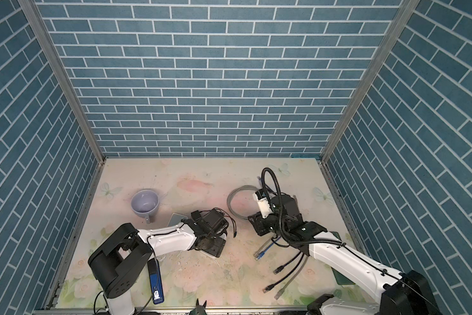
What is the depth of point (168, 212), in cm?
102.3
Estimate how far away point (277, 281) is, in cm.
84.4
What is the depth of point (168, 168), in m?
1.213
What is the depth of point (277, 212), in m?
0.674
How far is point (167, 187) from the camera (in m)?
1.122
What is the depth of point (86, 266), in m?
0.878
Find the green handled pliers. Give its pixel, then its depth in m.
(199, 308), 0.780 m
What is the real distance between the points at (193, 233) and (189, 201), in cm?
44.6
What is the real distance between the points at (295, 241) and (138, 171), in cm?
84.5
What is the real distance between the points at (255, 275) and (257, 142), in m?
0.648
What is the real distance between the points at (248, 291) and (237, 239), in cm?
19.4
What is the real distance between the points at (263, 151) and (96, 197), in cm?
86.6
